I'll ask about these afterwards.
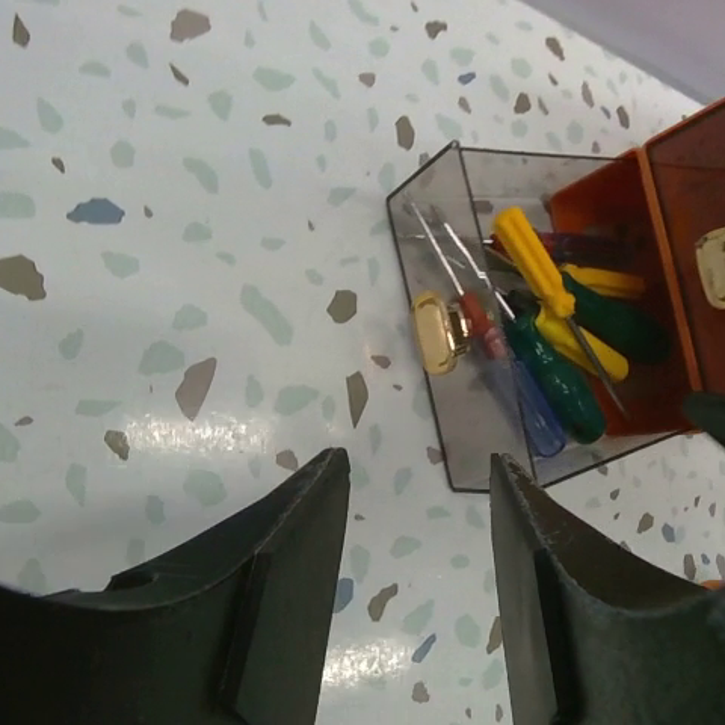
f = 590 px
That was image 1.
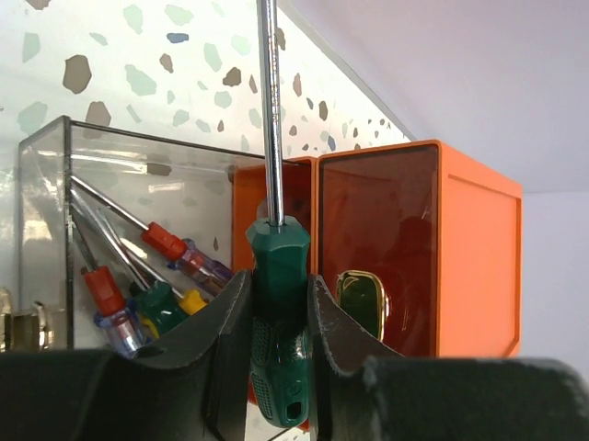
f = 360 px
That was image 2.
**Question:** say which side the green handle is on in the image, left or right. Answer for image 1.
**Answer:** right

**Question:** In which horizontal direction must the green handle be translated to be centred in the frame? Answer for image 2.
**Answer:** right

